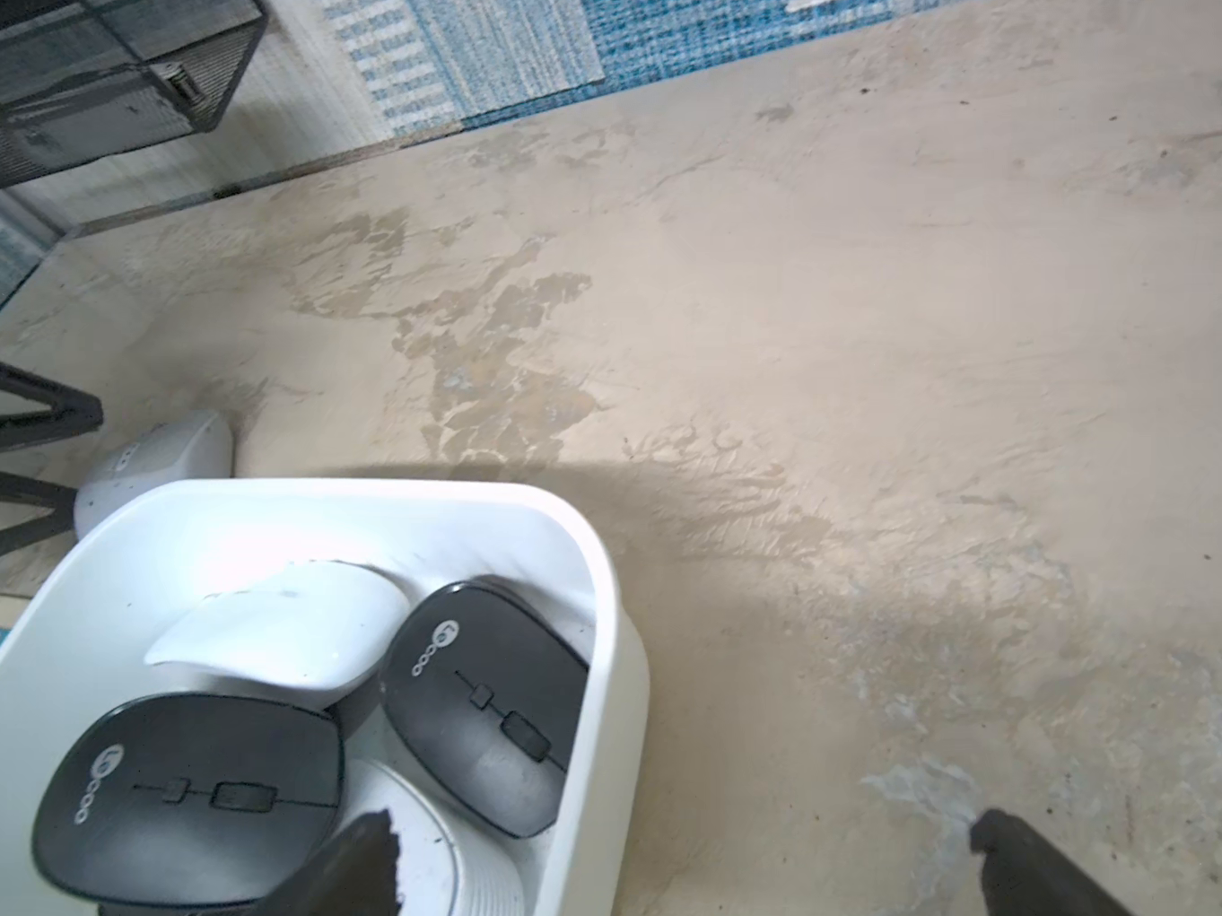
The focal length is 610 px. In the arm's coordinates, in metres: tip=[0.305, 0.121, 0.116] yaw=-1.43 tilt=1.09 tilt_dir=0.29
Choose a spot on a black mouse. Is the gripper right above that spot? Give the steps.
Black mouse: at (196, 790)
Spot straight below the gripper: (784, 904)
Gap right in the image ~ -0.168 m
Gap up in the image ~ 0.025 m
Image right, in the arm's axes = (cos(yaw), sin(yaw)) = (cos(-1.43), sin(-1.43)) = (0.140, -0.990)
Image up, in the arm's axes = (-sin(yaw), cos(yaw)) = (0.990, 0.140)
Move = gap right * image right + gap up * image up = -0.168 * (0.140, -0.990) + 0.025 * (0.990, 0.140) = (0.001, 0.170) m
Goal = tip + move = (0.305, 0.121) + (0.001, 0.170) = (0.306, 0.291) m
Length of the move = sqrt(0.001**2 + 0.170**2) = 0.170 m
Lined up (within 0.02 m)? 0.170 >= 0.02, so no
